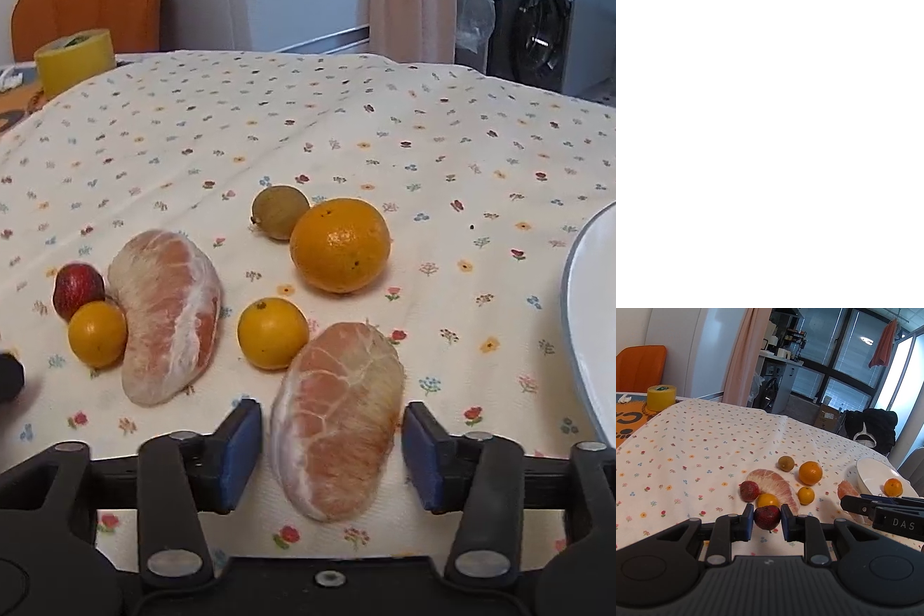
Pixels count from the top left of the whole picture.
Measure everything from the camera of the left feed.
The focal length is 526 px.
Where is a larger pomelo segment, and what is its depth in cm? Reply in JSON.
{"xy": [172, 316], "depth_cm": 19.1}
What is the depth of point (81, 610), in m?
0.044
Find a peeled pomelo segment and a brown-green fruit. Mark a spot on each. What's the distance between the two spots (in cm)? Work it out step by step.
Peeled pomelo segment: pixel (337, 422), depth ~ 13.4 cm
Brown-green fruit: pixel (277, 213), depth ~ 23.7 cm
Difference in the image plane ~ 7.4 cm
Depth difference = 23.7 - 13.4 = 10.3 cm
Total distance = sqrt(difference in the image plane**2 + depth difference**2) = sqrt(7.4**2 + 10.3**2) = 12.7 cm
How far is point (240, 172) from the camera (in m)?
0.292
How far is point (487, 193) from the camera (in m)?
0.274
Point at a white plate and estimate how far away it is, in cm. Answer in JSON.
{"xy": [572, 274], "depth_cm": 16.6}
